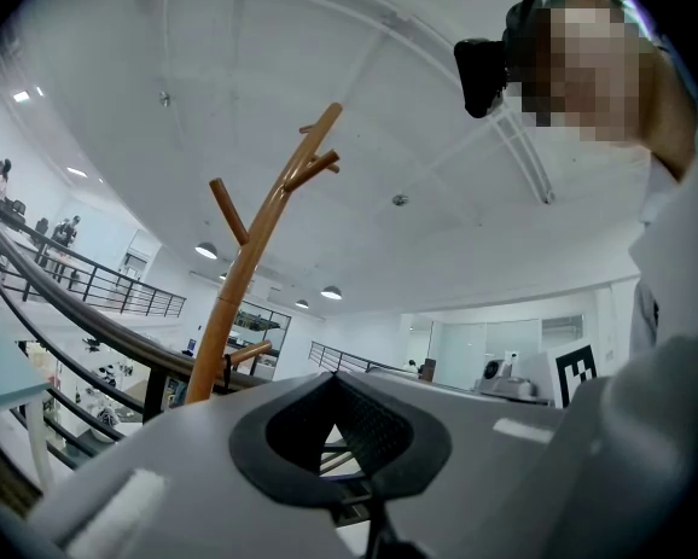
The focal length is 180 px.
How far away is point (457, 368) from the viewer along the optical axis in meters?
3.811

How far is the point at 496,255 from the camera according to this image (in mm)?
2326

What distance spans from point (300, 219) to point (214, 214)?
82.41 inches

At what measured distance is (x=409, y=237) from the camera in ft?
11.533

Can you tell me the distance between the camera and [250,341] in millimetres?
6080

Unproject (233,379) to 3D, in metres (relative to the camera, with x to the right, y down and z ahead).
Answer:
(-0.361, 0.320, 0.468)

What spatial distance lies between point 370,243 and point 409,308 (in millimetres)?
1585

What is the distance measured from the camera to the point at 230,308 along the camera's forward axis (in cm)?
20.7

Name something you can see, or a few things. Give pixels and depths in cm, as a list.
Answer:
- pole (240, 279): 21.7 cm

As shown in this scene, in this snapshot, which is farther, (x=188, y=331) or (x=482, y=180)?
(x=188, y=331)

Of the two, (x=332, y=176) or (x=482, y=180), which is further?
(x=332, y=176)

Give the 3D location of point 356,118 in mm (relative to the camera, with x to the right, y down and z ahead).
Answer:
(126, -1888, 1755)

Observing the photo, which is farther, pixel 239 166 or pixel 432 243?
pixel 432 243

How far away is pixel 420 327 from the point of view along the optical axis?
4.454 m

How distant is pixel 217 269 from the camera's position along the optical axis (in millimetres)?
5559

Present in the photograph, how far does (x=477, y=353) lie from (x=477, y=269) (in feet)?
7.661

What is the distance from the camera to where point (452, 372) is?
3.865 m

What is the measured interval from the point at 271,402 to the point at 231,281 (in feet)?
0.640
